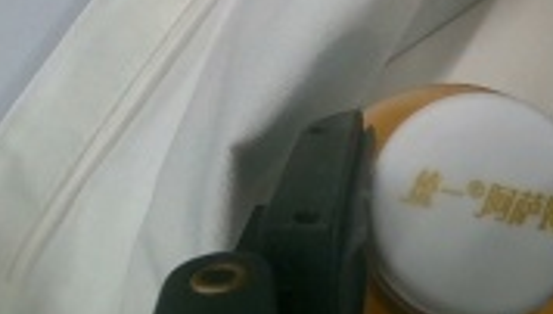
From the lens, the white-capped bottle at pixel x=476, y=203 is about 8.6 centimetres away.
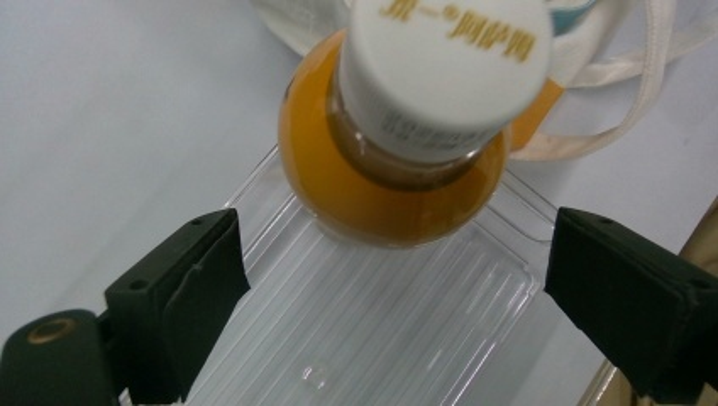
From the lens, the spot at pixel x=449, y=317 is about 21.4 centimetres away.
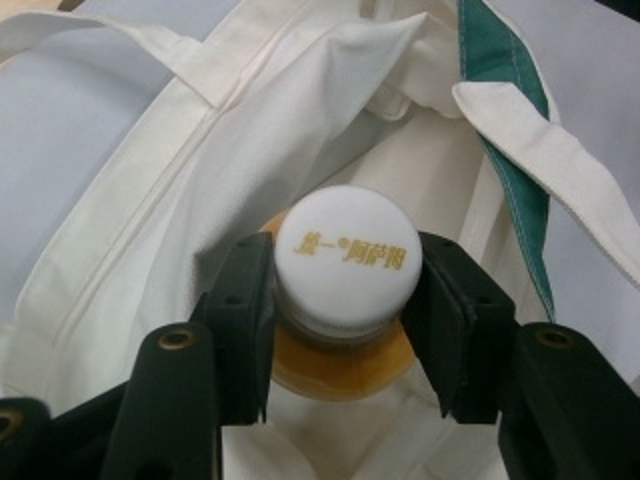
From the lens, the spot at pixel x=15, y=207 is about 25.1 centimetres away.
